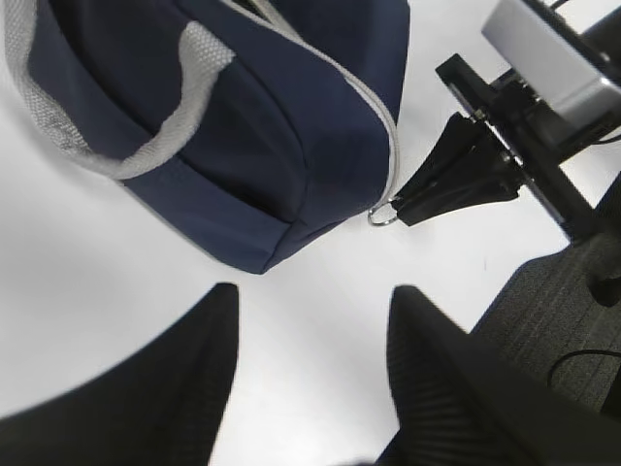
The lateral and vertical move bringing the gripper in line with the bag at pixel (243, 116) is 3 centimetres left and 4 centimetres up.
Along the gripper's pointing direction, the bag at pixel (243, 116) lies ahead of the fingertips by 9 centimetres.
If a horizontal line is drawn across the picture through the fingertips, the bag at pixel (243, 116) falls above it.
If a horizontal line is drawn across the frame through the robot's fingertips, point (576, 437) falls below it.
